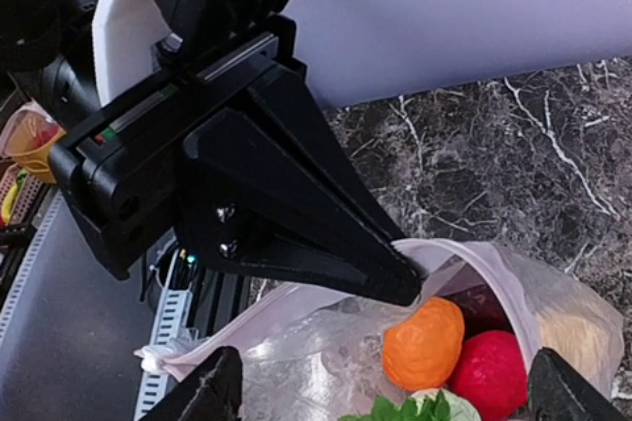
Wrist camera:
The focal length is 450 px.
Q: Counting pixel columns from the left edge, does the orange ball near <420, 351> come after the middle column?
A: yes
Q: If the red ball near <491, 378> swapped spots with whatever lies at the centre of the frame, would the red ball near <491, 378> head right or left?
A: left
